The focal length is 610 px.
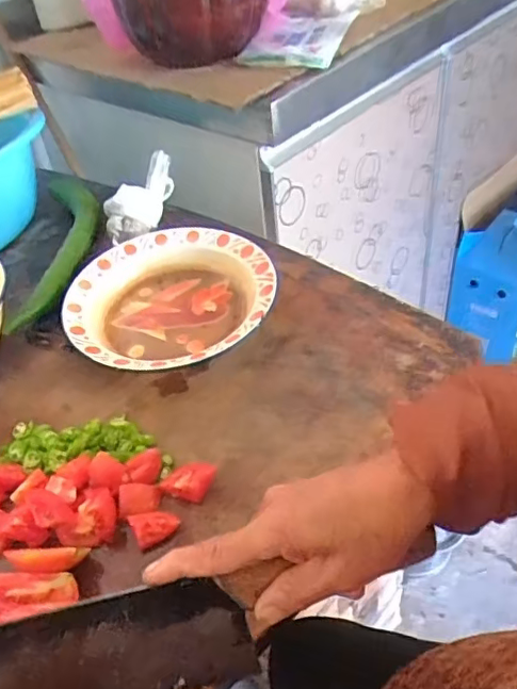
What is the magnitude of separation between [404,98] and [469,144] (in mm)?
305

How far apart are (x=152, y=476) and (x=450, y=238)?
90.1cm

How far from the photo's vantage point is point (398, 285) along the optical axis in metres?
1.137

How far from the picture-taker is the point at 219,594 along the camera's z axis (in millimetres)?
341

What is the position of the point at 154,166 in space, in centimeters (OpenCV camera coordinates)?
(-12.7, -21.3, 74.6)

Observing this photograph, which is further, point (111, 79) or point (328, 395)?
point (111, 79)

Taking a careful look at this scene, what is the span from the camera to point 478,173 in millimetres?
1247

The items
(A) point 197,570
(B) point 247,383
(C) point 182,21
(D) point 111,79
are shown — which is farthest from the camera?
(D) point 111,79

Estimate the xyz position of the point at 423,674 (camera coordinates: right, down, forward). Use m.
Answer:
(0.139, 0.279, 0.507)

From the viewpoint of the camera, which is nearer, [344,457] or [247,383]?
[344,457]

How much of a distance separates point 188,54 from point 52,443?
0.503 m

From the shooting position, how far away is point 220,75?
28.70 inches

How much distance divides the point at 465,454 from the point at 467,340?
28.7 centimetres

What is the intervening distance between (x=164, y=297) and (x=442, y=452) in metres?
0.399

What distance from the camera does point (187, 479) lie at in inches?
18.56

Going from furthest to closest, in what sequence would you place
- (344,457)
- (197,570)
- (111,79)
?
(111,79)
(344,457)
(197,570)

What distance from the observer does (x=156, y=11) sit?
68.1 centimetres

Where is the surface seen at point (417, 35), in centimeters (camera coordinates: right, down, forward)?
(20.9, -41.0, 87.0)

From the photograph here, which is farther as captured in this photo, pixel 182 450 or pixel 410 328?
pixel 410 328

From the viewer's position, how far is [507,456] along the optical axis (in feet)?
1.027

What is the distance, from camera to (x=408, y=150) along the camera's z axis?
98.6cm

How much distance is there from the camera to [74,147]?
3.475ft

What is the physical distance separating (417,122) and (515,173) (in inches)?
15.75
